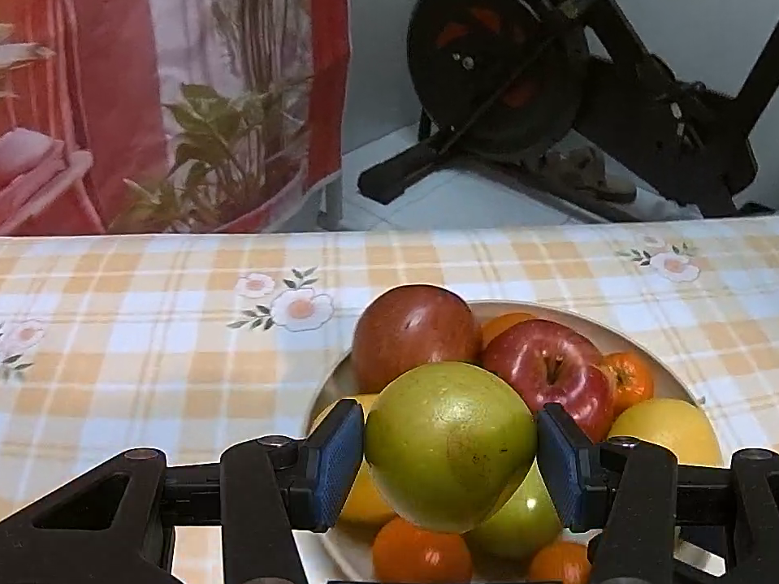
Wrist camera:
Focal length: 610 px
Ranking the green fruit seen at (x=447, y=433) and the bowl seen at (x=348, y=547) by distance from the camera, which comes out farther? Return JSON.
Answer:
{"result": "bowl"}
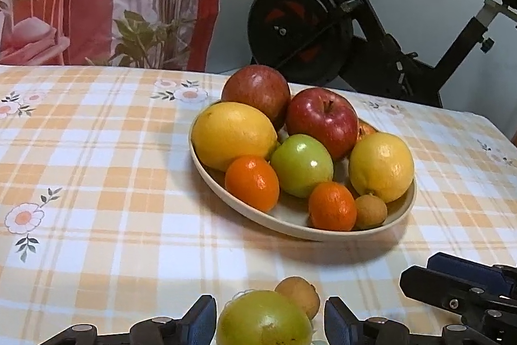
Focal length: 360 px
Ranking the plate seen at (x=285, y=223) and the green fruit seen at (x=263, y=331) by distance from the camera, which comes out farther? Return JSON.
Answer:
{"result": "plate"}
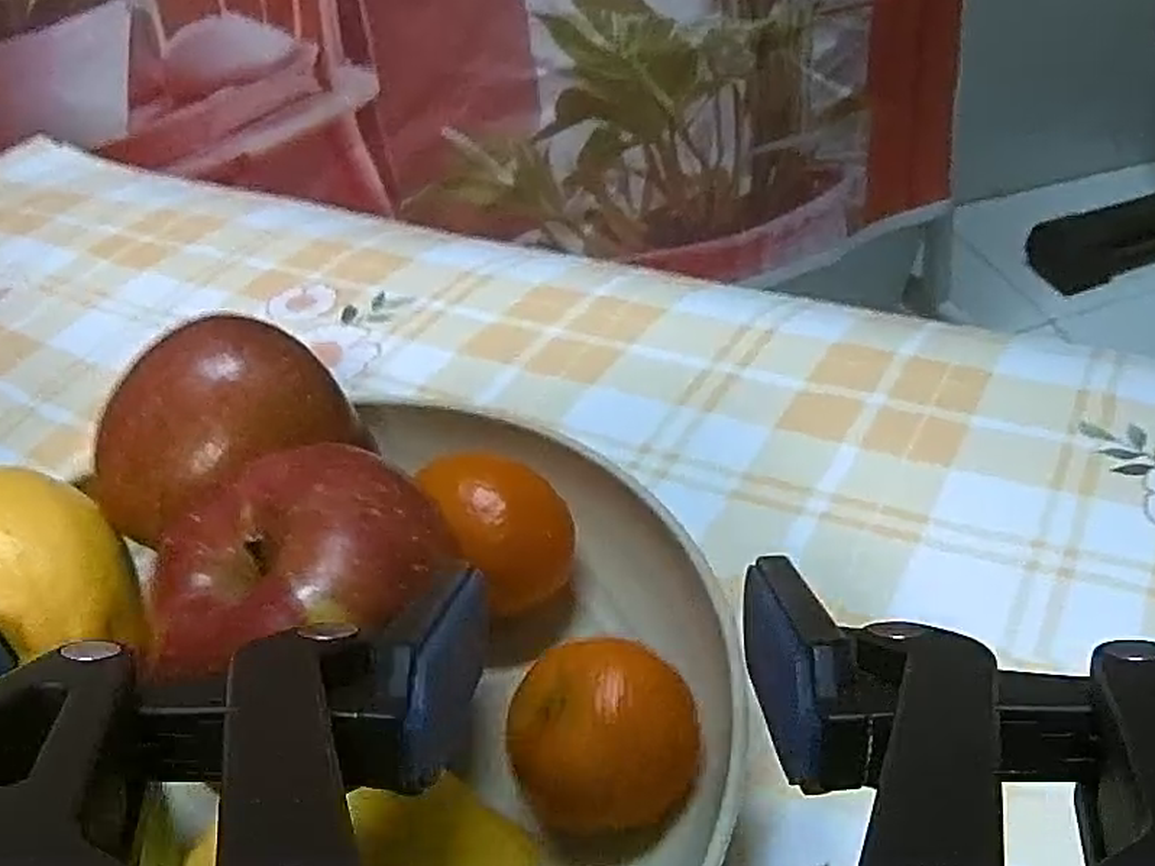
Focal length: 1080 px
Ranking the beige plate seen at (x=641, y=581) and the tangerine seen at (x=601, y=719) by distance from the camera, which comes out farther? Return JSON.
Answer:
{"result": "beige plate"}
